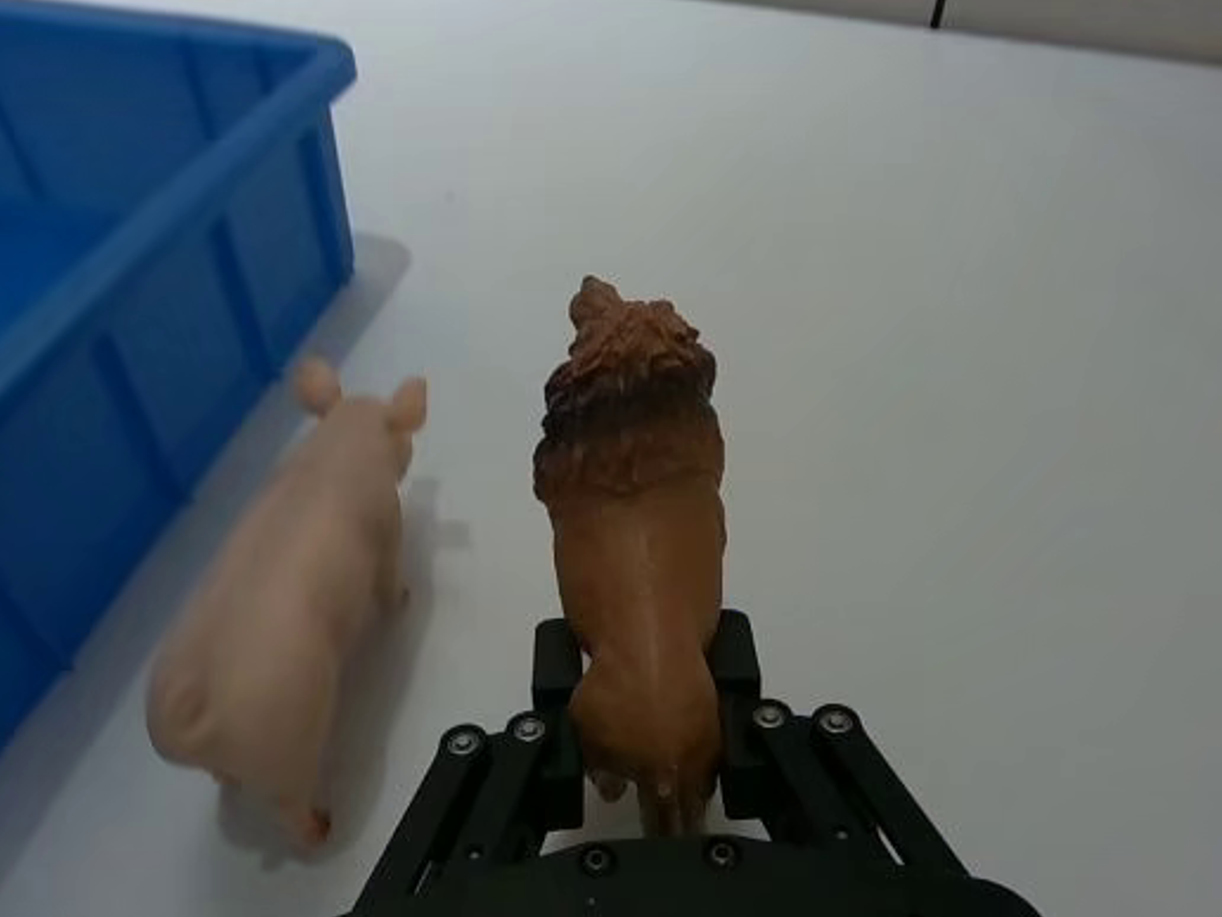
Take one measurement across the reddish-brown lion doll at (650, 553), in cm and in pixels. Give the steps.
True size ≈ 2.8 cm
Edges: (554, 556), (722, 552)
Apparent size = √((722 − 554)² + (556 − 552)²) = 168 px
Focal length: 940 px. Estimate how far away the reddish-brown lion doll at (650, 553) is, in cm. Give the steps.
Distance = focal length × true size ÷ apparent size = 940 × 2.8 ÷ 168 = 15.7 cm
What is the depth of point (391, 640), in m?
0.210
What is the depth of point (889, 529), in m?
0.241
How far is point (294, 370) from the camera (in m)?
0.272
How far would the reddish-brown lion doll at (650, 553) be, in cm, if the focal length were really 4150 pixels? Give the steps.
Distance = focal length × true size ÷ apparent size = 4150 × 2.8 ÷ 168 = 69.2 cm
